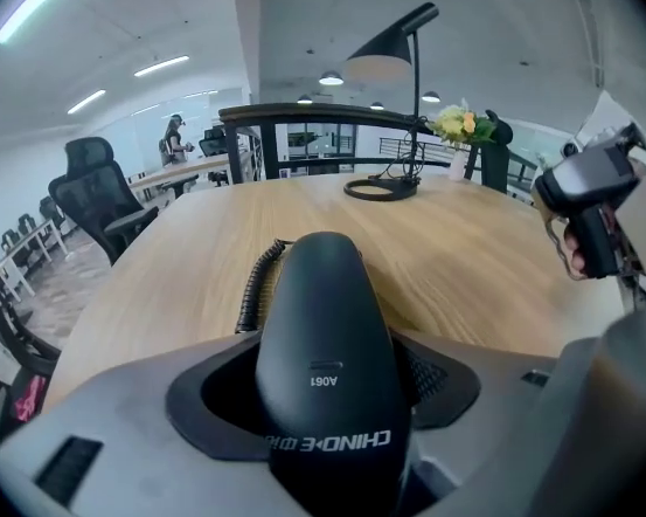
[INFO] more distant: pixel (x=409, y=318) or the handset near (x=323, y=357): pixel (x=409, y=318)
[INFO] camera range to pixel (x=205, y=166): 1.09 m
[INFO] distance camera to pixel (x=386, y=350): 0.08 m
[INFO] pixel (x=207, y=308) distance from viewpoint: 0.14 m
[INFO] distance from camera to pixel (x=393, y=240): 0.23 m
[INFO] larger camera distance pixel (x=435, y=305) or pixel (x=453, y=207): pixel (x=453, y=207)
